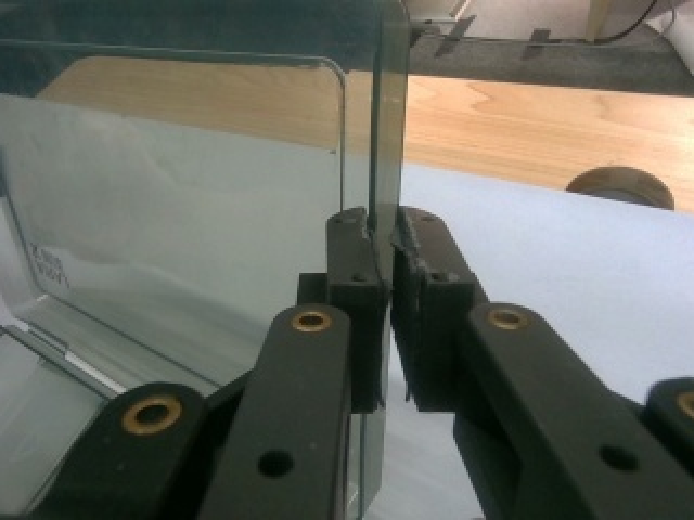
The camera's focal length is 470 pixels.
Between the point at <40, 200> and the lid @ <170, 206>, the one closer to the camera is the lid @ <170, 206>.
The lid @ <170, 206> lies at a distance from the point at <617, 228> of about 7.3 in.
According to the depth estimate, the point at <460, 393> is 3.0 in from the camera.
